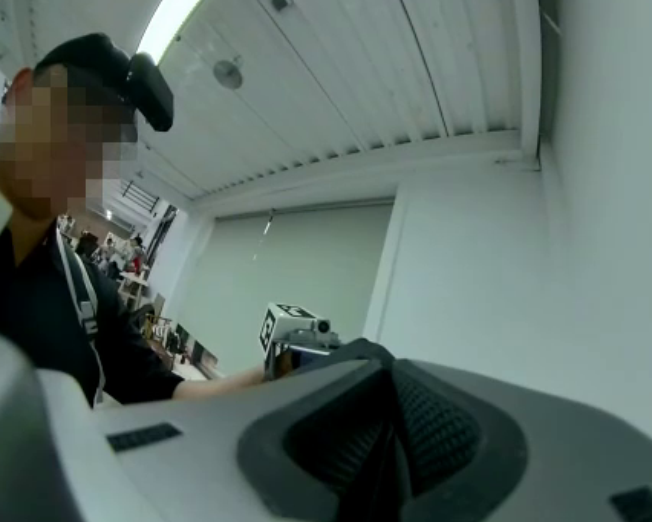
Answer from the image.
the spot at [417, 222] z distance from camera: 140.9 centimetres
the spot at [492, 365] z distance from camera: 85.8 centimetres
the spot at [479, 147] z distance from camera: 119.9 centimetres
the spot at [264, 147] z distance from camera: 228.1 centimetres
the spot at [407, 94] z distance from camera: 121.1 centimetres
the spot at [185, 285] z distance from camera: 373.4 centimetres
